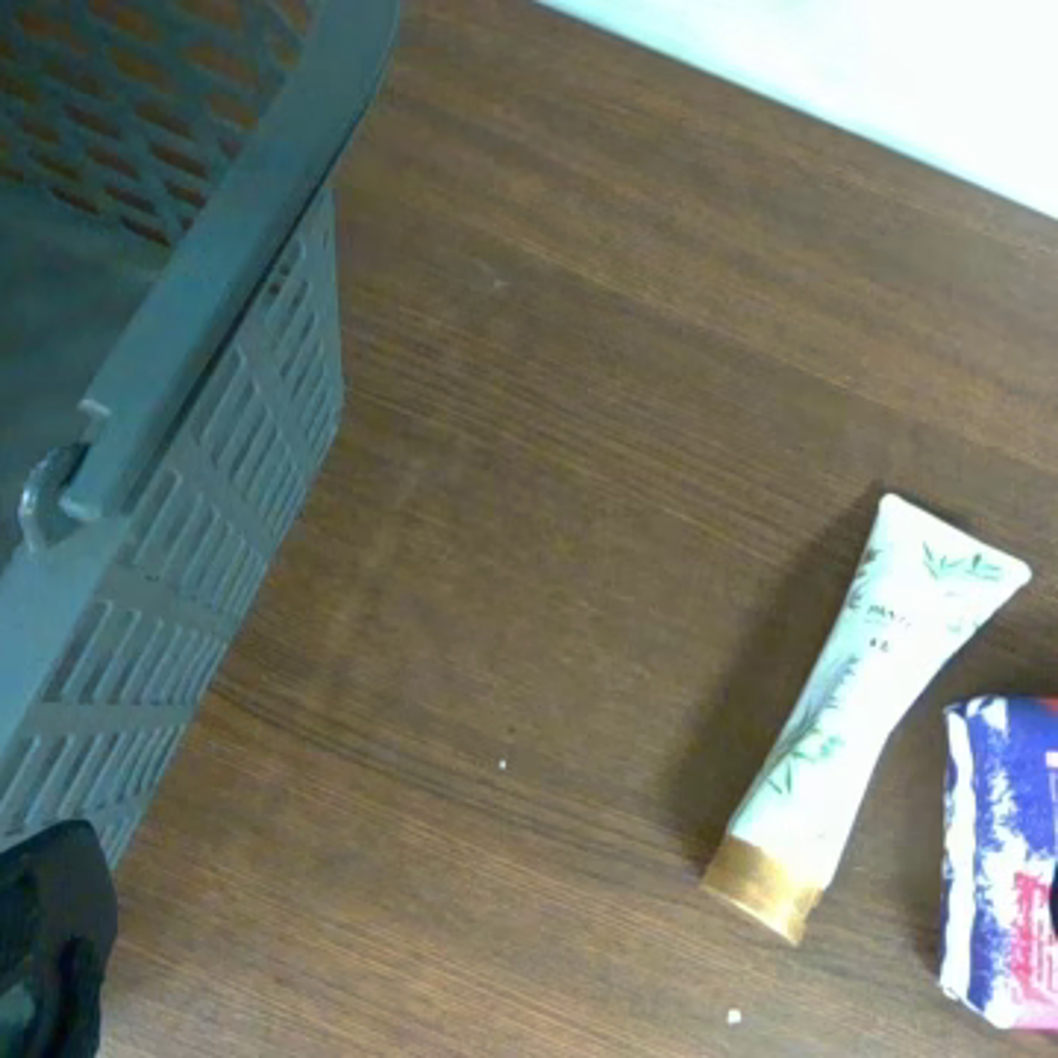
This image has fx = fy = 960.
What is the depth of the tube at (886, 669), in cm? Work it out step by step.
Actual span ≈ 20.8 cm
Endpoints: (756, 919), (959, 532)
Span in pixels = √((959 - 756)² + (919 - 532)²) = 437 px
Distance = focal length · actual span / span in pixels = 960 · 20.8 / 437 = 45.7 cm
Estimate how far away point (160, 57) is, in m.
0.336
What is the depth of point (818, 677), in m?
0.451
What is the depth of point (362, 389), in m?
0.480
